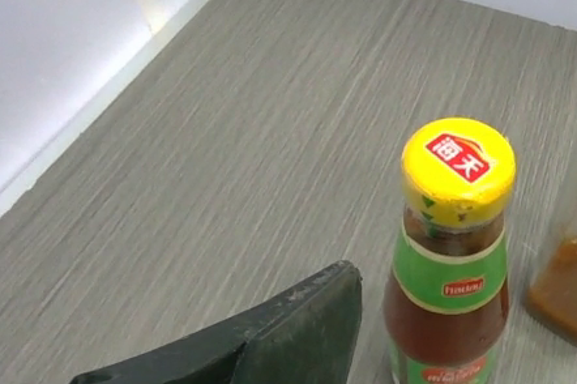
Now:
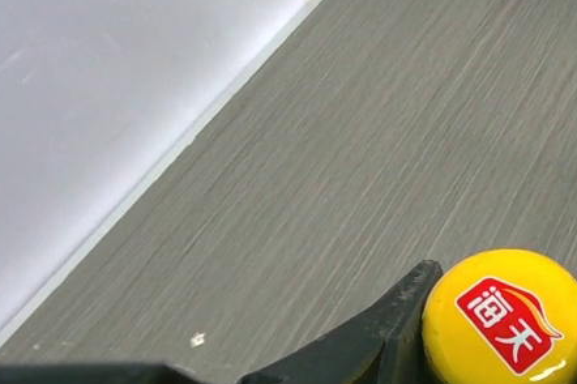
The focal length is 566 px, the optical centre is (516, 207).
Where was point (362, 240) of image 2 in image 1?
[260, 274]
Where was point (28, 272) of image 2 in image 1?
out of view
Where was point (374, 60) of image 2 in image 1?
[245, 95]
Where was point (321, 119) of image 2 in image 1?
[195, 155]
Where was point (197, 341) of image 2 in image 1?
out of view
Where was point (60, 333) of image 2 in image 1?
out of view
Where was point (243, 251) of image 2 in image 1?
[121, 298]
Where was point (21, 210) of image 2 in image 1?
out of view
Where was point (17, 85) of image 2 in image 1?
out of view
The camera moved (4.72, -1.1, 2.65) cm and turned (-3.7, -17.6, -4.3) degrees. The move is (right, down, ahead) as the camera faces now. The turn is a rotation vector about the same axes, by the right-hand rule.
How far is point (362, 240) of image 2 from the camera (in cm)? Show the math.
Same point in image 1: (260, 274)
Lens distortion: small
With the camera's turn undone = (260, 274) rotated by (3.7, 17.6, 4.3) degrees = (447, 221)
Parallax in x = 447 − 362 = 85 px
Pixels from centre = 447 − 516 = -69 px
Depth = (focal length × move right − pixels from centre × move ahead) / parallax = (566 × 4.72 − (-69) × 2.65) / 85 = (2671.52 − (-182.85)) / 85 = 2854.37 / 85 = 33.6 cm
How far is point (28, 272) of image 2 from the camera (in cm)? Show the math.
Same point in image 1: out of view, so can't triangulate
Estimated depth ≈ 34.1 cm
